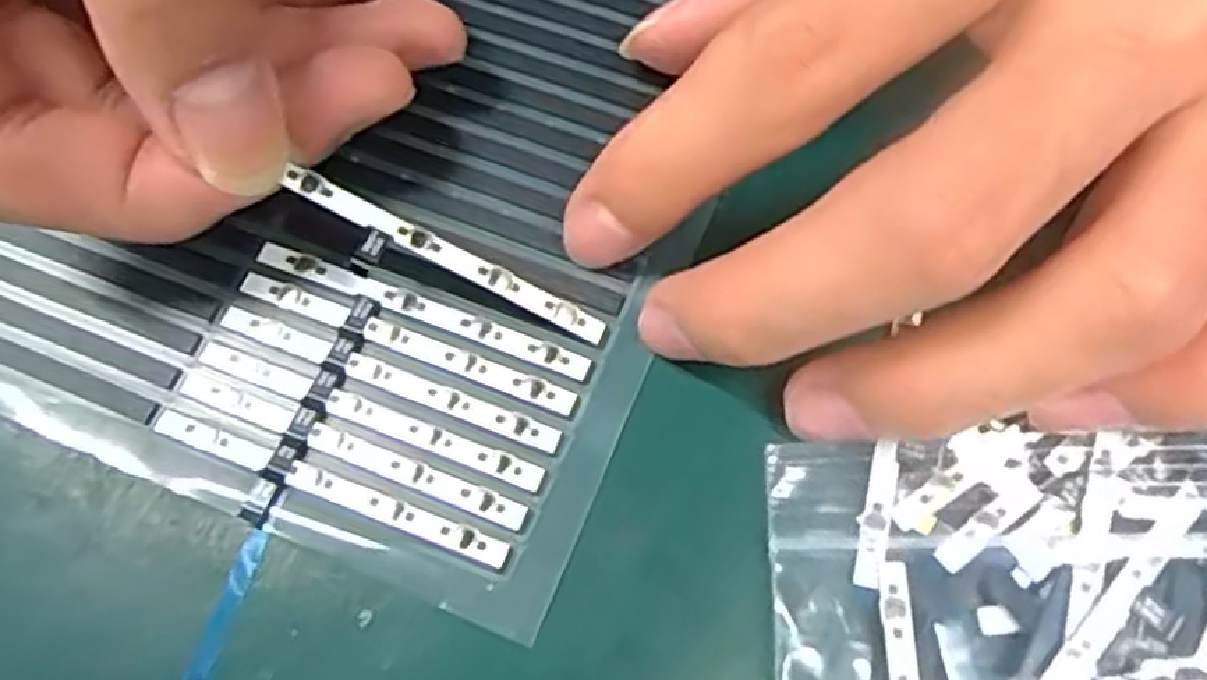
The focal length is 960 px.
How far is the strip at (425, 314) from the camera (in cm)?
16.0
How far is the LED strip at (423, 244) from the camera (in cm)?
15.4
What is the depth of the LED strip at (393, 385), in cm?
15.5
